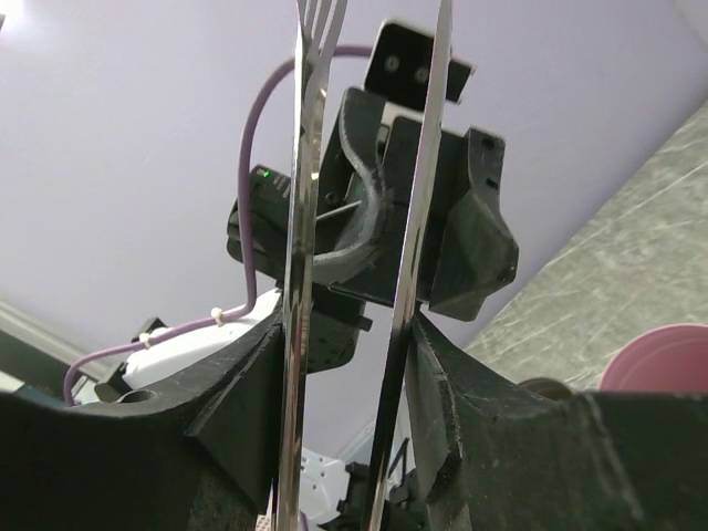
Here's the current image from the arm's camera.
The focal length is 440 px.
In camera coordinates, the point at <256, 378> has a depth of 98 mm.
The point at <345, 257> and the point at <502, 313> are 629 mm apart.
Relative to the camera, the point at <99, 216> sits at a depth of 709 mm.
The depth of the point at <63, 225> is 713 mm.
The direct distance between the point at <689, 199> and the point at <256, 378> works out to 632 mm.
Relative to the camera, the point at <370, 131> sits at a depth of 206 mm.
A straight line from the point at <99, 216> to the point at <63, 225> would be 64 mm long.
